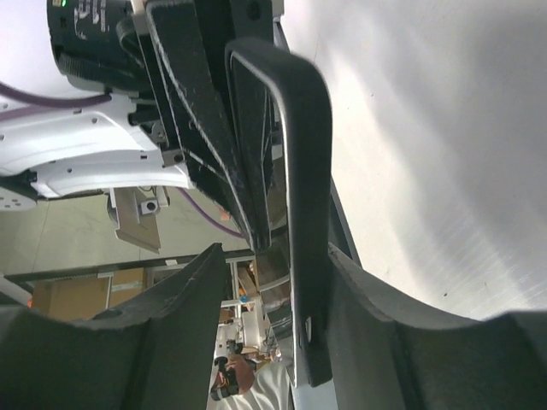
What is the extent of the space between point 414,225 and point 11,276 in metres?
3.18

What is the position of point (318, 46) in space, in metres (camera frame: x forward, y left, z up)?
(0.379, -0.050, 0.186)

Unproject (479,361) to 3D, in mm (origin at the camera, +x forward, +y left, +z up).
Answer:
(39, -24, -18)

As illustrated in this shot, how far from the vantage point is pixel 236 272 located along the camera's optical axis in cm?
276.4

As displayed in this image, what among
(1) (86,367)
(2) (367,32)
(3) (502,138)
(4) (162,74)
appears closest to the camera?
(1) (86,367)

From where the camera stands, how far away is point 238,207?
0.543 feet

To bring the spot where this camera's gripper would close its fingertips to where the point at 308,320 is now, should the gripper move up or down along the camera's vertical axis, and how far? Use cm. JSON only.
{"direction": "down", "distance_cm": 2.4}

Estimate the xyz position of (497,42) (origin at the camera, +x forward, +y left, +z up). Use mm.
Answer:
(143, -96, 72)

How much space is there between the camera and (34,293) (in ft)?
8.32

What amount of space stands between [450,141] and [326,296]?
0.12m

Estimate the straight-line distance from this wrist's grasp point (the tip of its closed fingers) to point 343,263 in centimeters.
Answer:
4.3

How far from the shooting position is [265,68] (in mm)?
93

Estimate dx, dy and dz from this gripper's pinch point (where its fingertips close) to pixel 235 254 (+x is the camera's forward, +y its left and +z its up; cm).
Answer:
(265.1, 32.5, -36.3)

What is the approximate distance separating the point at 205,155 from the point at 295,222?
0.367 ft

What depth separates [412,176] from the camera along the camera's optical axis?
21.7cm

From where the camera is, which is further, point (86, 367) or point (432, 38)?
point (432, 38)

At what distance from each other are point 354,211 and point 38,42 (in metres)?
0.60

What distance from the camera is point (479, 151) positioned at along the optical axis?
0.16 meters

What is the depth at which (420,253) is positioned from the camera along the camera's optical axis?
216mm

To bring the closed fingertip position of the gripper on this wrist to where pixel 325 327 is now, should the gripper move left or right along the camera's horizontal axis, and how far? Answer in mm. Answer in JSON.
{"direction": "right", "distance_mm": 21}

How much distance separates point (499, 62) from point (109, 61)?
23.3 cm

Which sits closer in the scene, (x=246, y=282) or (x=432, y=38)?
(x=432, y=38)

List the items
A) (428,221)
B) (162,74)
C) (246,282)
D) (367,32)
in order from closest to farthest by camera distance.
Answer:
(162,74)
(428,221)
(367,32)
(246,282)

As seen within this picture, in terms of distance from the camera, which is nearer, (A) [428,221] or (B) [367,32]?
(A) [428,221]

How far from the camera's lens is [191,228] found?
2845mm

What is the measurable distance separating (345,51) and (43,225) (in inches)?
125.62

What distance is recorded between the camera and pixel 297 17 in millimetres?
454
